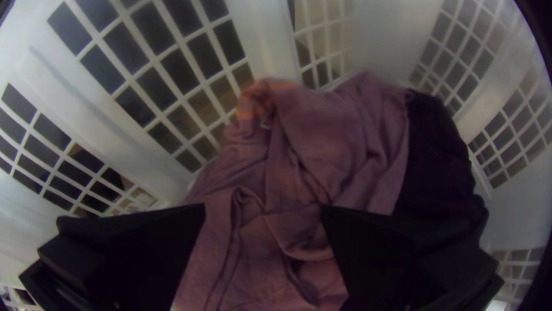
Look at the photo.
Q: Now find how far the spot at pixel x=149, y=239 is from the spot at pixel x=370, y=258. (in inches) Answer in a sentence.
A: The segment joining the spot at pixel x=370, y=258 and the spot at pixel x=149, y=239 has a length of 3.2 inches.
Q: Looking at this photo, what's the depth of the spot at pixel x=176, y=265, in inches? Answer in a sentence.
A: Measured from the camera, the spot at pixel x=176, y=265 is 2.8 inches away.
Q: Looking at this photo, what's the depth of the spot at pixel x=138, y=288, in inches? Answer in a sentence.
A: The camera sees the spot at pixel x=138, y=288 at a depth of 1.8 inches.
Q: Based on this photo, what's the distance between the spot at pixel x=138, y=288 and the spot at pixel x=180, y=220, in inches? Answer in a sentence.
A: The direct distance between the spot at pixel x=138, y=288 and the spot at pixel x=180, y=220 works out to 1.4 inches.
